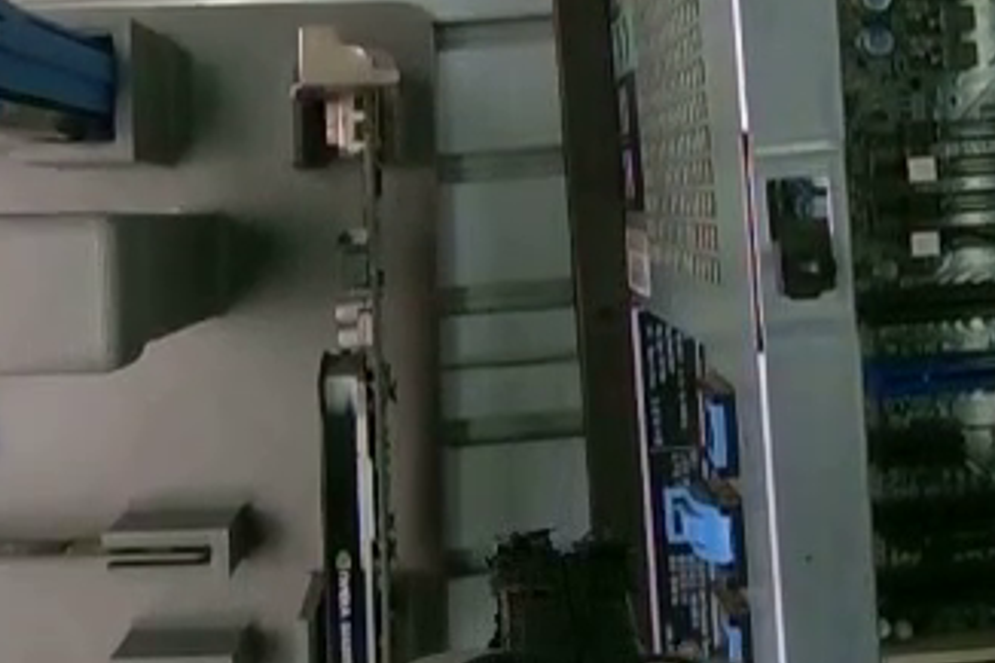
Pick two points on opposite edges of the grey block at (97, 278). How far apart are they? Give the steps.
Actual size ~ 2.8 cm
Edge pixels: (97, 215), (97, 371)
Apparent size = 371 - 215 = 156 px
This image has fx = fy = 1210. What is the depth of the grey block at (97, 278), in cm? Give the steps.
Distance = focal length * actual size / apparent size = 1210 * 2.8 / 156 = 21.7 cm
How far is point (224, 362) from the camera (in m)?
0.358
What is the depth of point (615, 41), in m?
0.336
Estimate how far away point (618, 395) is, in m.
0.349
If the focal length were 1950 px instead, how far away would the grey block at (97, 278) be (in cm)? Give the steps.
Distance = focal length * actual size / apparent size = 1950 * 2.8 / 156 = 35.0 cm
